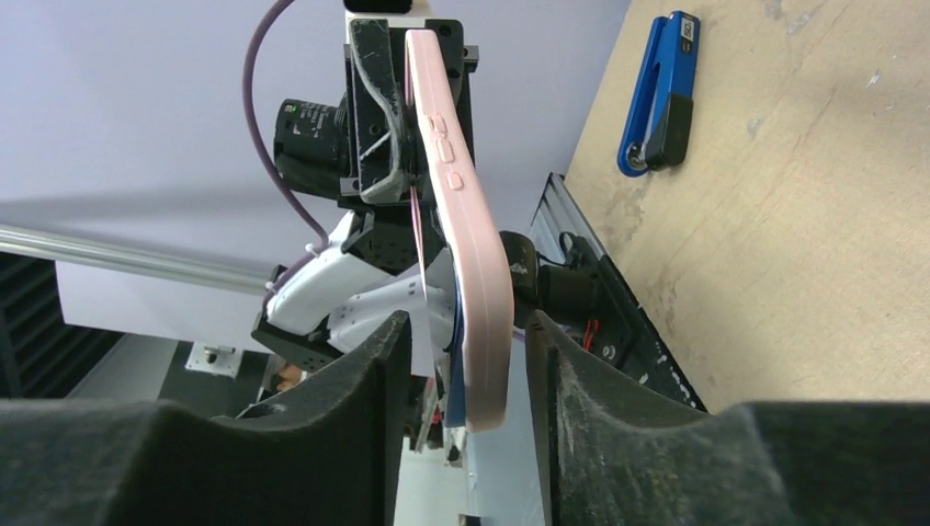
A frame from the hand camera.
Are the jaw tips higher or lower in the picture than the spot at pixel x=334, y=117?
In the picture, the jaw tips appear lower than the spot at pixel x=334, y=117.
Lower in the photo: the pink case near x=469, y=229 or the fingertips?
The fingertips are lower in the photo.
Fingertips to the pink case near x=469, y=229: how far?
3.8 cm from the fingertips.
